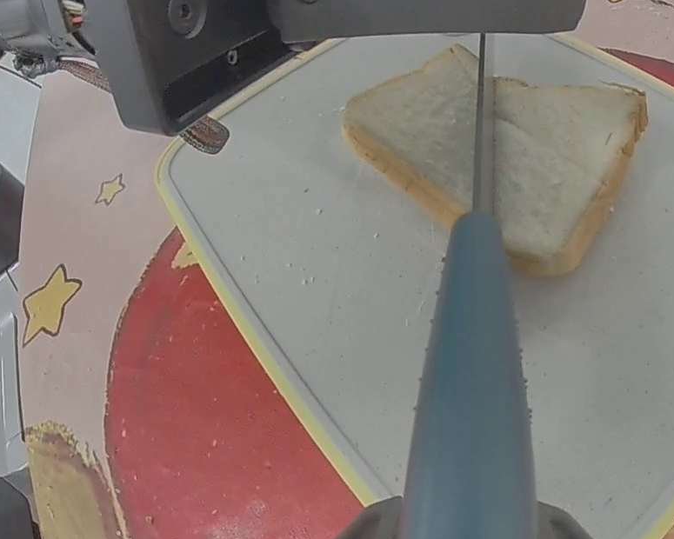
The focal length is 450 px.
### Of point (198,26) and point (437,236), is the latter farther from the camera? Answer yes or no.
yes

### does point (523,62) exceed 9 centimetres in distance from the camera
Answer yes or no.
yes

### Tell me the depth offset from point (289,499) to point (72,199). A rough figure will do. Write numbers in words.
thirteen centimetres

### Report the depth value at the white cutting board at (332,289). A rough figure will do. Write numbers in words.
sixteen centimetres

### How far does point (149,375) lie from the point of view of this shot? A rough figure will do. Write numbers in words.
seventeen centimetres

